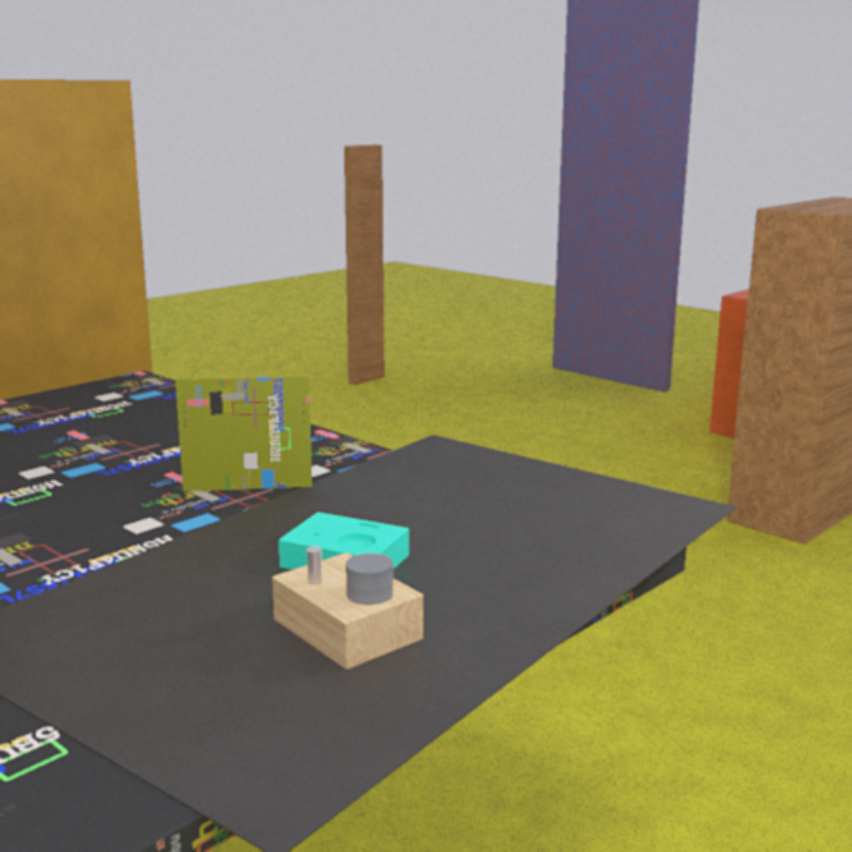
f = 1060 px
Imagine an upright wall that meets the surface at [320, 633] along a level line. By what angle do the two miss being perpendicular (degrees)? 90°.
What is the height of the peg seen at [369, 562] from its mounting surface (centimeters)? 2.5 centimetres.
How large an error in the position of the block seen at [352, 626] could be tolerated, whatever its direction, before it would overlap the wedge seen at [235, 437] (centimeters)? 24.5 centimetres.
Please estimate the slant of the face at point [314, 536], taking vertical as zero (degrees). 90°.
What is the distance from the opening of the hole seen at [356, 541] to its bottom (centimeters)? 0.5 centimetres.
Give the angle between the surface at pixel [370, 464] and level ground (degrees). 2°.
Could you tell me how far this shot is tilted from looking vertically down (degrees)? 73°.
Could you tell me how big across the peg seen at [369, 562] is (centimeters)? 3.4 centimetres.
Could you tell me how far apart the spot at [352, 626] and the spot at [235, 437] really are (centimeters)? 37.0 centimetres.
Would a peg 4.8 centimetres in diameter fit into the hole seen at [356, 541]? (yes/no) No.
